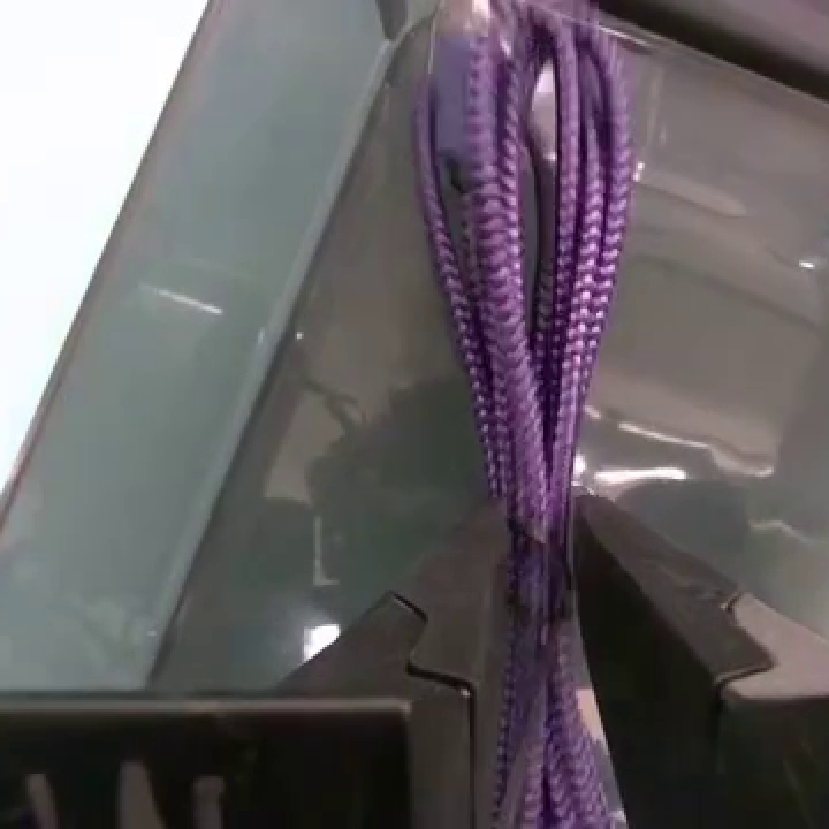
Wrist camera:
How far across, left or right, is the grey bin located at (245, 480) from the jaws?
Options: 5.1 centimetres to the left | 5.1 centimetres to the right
5.1 centimetres to the left

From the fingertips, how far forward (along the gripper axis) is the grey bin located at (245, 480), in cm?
2.1 centimetres

